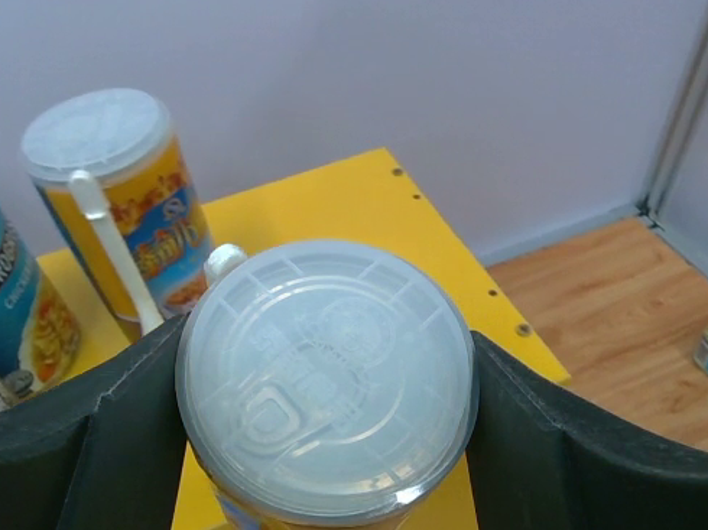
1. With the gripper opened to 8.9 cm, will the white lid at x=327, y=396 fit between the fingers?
yes
